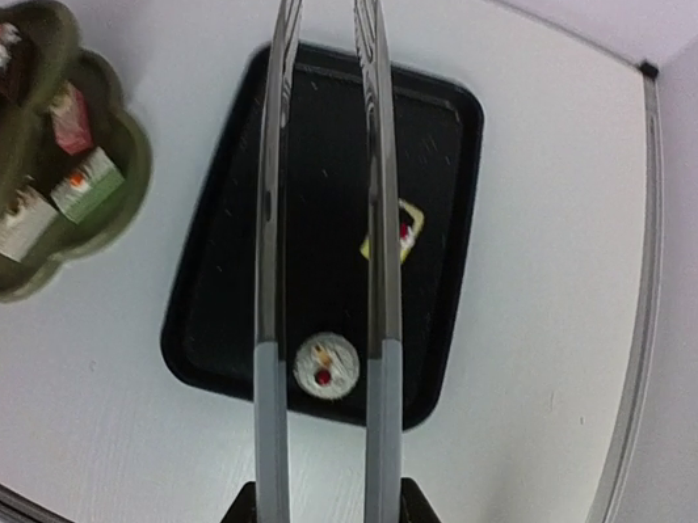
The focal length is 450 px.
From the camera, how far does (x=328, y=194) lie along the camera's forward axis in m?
0.415

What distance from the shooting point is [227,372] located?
371 mm

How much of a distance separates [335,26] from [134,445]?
1.554ft

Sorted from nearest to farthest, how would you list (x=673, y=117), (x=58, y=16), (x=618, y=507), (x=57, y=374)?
(x=58, y=16)
(x=57, y=374)
(x=618, y=507)
(x=673, y=117)

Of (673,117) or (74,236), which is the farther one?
(673,117)

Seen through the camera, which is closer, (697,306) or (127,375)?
(127,375)

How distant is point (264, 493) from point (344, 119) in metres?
0.405

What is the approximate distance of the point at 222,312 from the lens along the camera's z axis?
38.2cm

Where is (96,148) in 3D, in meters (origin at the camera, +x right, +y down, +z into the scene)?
(-0.249, -0.113, 0.389)

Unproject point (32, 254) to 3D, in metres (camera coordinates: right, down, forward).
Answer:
(-0.305, -0.008, 0.361)

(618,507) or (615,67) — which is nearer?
(618,507)

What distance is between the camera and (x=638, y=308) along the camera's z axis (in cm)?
44.3

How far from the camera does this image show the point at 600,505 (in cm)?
40.3

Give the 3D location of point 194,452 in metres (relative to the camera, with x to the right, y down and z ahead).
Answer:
(-0.134, 0.168, 0.355)

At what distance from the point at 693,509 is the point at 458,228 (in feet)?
1.241

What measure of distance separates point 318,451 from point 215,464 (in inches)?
3.60

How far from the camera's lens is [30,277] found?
0.350 metres

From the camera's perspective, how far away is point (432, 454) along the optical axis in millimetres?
380

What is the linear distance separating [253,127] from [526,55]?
33.9 cm

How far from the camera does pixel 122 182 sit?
384 mm

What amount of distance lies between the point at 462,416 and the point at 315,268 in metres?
0.192

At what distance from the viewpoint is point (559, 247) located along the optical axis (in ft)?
1.432

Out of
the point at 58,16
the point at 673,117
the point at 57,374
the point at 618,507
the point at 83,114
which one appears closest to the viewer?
the point at 58,16
